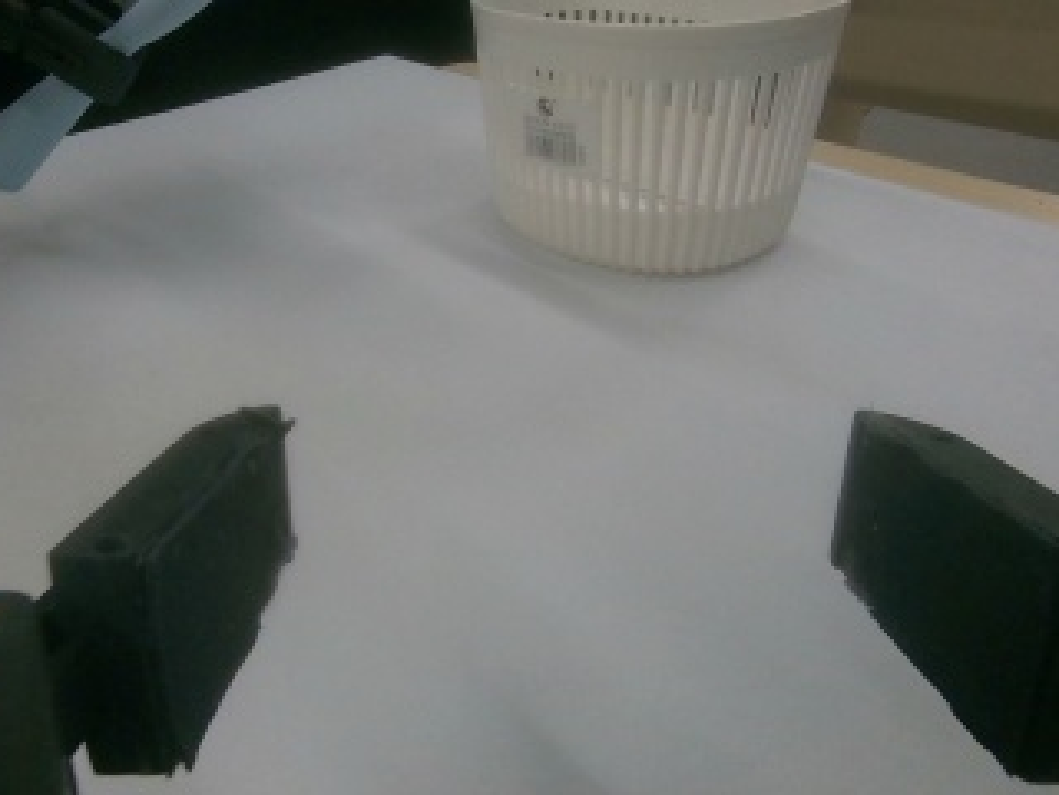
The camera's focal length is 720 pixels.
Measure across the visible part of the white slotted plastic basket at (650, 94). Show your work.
True size ≈ 13.5 cm
Edge pixels: (488, 137), (812, 137)
Size in pixels = 812 - 488 = 324 px
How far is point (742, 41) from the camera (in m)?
0.250
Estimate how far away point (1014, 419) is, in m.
0.231
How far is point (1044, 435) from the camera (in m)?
0.224
